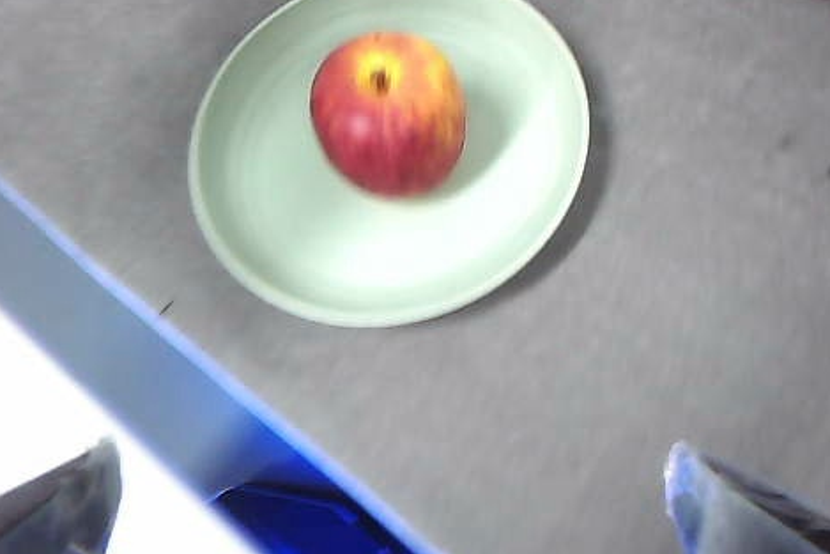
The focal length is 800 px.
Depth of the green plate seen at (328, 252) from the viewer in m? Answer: 0.401
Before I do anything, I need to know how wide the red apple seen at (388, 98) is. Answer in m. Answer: 0.069
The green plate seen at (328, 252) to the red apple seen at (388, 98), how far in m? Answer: 0.090
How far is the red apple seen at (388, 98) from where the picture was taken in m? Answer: 0.343
